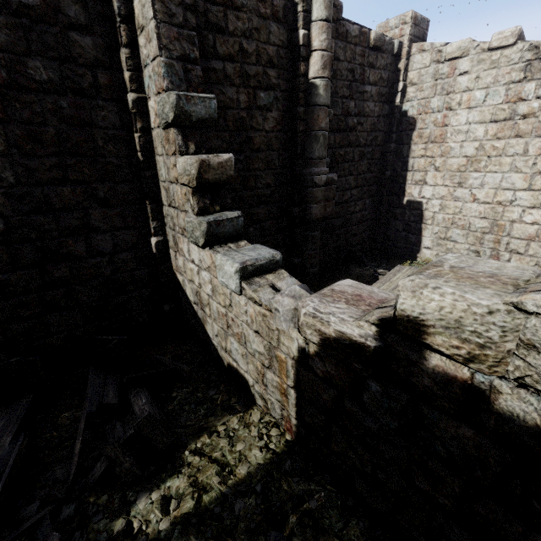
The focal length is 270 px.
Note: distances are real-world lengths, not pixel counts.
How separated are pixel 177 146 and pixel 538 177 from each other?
32.1 ft

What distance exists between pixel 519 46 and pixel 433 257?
647 centimetres

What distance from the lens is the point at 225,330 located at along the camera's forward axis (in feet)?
15.4

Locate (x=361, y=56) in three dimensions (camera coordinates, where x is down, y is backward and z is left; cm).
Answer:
(-676, -853, -287)

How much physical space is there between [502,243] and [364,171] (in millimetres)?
5096

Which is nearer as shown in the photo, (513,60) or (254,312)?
(254,312)

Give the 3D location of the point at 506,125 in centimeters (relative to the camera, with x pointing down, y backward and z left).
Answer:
(-428, -799, -698)

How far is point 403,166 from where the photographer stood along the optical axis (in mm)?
10539

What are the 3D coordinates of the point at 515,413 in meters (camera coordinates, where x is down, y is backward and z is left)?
(0.86, -1.63, -1.47)

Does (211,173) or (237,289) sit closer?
(237,289)

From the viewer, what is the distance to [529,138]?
7.69 meters

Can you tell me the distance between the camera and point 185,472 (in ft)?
11.4

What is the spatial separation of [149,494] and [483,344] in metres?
3.88

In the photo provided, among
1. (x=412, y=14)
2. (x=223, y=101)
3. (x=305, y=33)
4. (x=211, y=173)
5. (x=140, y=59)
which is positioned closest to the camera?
(x=211, y=173)

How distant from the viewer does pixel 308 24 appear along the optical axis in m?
6.78

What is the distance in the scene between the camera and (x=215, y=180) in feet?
14.6

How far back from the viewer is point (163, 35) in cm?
422

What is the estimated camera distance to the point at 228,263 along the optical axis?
152 inches

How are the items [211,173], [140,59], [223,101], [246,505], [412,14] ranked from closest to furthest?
[246,505], [211,173], [140,59], [223,101], [412,14]

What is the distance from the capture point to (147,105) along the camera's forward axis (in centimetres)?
507

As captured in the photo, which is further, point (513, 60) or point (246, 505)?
point (513, 60)

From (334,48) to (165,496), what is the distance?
1066 cm

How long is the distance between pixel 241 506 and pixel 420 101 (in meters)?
12.2
